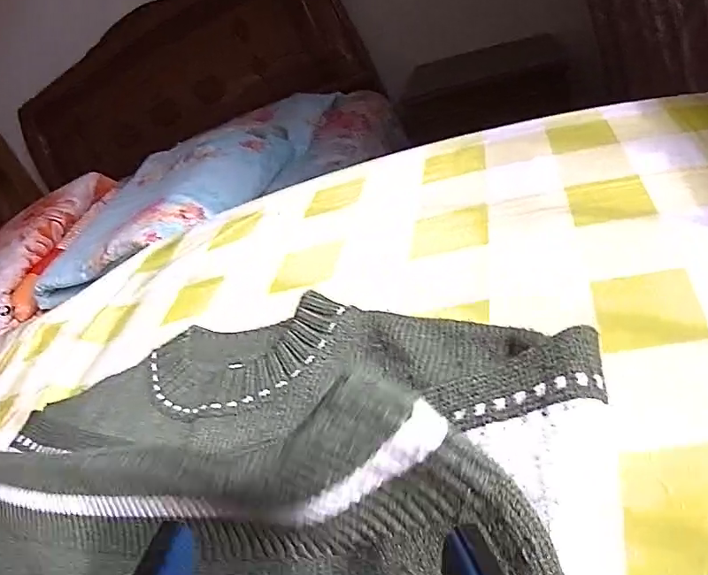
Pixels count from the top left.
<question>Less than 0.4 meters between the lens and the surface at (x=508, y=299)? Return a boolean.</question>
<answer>true</answer>
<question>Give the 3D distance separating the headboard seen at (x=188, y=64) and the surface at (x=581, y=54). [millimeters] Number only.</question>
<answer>1300</answer>
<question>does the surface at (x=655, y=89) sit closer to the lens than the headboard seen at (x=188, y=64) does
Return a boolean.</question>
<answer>true</answer>
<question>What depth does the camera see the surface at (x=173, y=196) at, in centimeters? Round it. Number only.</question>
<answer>108</answer>
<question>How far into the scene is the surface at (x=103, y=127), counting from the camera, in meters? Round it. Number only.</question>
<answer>1.97</answer>
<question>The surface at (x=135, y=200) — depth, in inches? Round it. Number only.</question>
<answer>49</answer>
